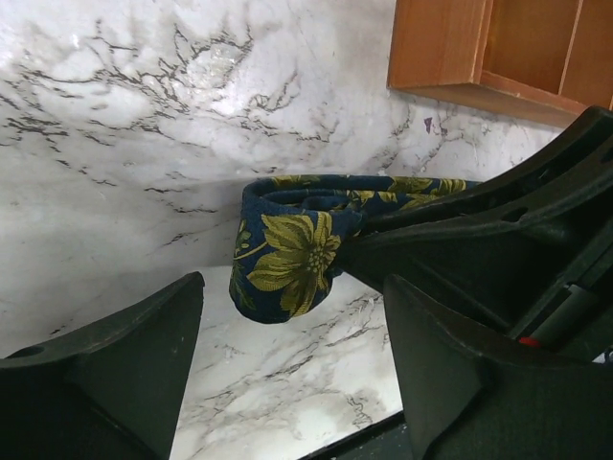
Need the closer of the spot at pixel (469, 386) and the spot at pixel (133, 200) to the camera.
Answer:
The spot at pixel (469, 386)
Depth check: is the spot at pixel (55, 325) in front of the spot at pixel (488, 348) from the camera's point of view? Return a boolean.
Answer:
False
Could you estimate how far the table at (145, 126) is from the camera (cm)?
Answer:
13.3 cm
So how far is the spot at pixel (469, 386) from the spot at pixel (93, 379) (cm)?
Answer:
7.3 cm
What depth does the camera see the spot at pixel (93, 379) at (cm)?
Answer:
7.4 cm
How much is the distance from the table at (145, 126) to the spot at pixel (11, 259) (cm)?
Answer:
6.2 cm
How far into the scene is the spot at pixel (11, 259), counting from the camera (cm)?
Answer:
12.0 cm
